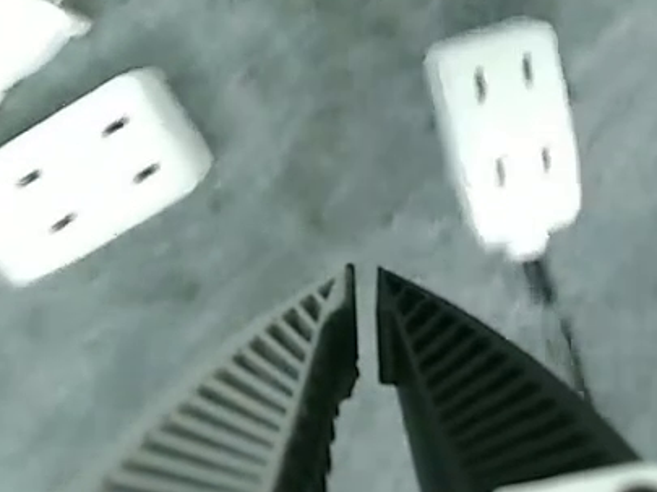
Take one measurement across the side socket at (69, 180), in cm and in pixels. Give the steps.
Actual size ≈ 3.1 cm
Edge pixels: (37, 125), (107, 242)
Apparent size = sqrt((107 - 37)^2 + (242 - 125)^2) = 136 px
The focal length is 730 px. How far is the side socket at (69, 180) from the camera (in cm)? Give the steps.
Depth = focal length * actual size / apparent size = 730 * 3.1 / 136 = 16.6 cm
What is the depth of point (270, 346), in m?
0.101
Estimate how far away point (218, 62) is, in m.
0.176
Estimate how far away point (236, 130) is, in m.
0.182
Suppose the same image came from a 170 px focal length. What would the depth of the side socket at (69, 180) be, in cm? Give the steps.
Depth = focal length * actual size / apparent size = 170 * 3.1 / 136 = 3.9 cm
